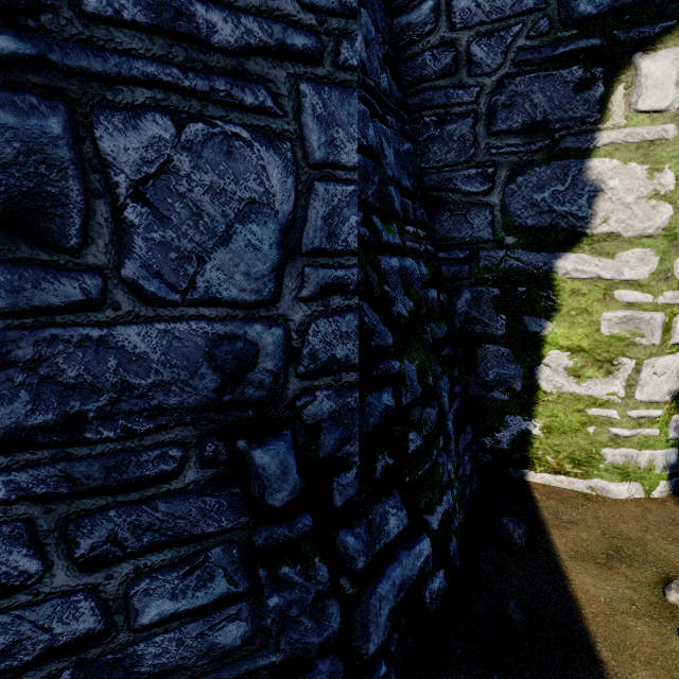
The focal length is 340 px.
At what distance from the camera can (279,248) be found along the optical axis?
5.37 feet

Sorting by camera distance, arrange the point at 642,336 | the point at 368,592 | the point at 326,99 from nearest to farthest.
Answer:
the point at 326,99, the point at 368,592, the point at 642,336

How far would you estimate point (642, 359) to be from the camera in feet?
11.3

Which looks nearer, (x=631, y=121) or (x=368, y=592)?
(x=368, y=592)

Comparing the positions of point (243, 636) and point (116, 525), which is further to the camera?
point (243, 636)

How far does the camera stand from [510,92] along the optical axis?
11.1 ft

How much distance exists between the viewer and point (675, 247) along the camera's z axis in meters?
3.19

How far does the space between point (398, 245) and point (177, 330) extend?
6.63 feet

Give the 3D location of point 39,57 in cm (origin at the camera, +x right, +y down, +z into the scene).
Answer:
(-106, -99, 120)

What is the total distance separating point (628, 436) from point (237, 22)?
4.77 metres

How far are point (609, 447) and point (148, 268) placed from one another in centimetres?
464

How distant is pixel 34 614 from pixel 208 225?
195 cm

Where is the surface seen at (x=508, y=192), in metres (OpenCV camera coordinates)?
(1.78, -1.55, 3.58)

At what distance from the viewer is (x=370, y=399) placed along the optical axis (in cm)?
222

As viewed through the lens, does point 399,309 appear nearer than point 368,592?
No

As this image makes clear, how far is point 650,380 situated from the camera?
3486 mm

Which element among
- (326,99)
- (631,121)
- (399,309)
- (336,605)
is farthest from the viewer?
(631,121)

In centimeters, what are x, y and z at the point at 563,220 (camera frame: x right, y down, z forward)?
(227, -121, 344)

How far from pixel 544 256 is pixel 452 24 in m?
2.54

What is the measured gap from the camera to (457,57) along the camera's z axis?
3498mm

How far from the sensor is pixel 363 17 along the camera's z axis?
9.79 feet

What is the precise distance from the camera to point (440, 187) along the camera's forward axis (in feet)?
12.5

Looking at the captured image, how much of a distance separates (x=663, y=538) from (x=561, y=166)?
3736 millimetres
